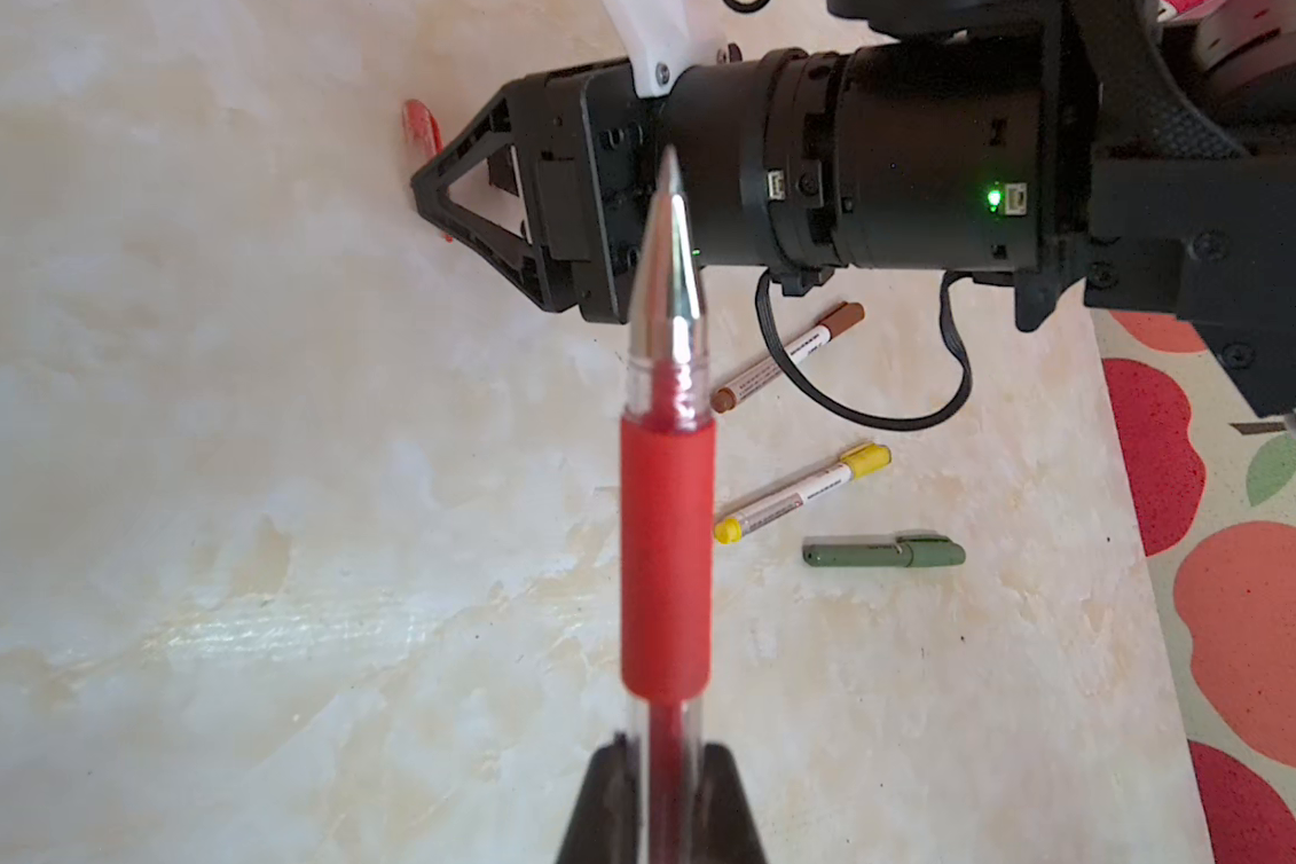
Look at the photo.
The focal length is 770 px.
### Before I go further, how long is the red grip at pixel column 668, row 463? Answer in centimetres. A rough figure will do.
3 cm

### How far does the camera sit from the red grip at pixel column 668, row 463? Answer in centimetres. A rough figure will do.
8 cm

